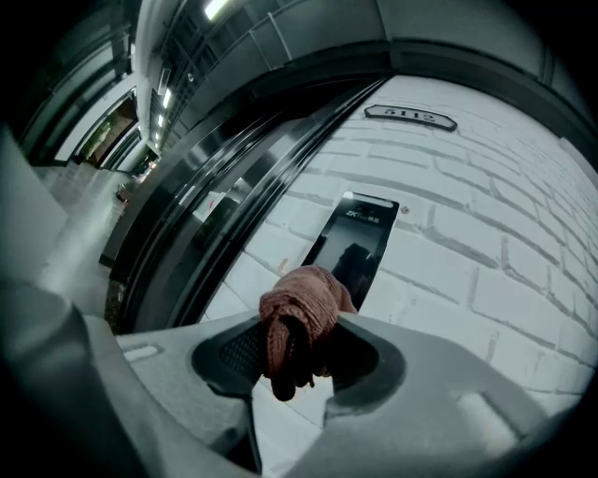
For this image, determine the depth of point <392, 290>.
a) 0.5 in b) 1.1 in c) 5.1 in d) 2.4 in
c
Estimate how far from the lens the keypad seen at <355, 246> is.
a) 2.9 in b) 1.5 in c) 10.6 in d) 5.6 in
d
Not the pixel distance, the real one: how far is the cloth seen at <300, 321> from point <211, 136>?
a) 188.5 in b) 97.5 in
b
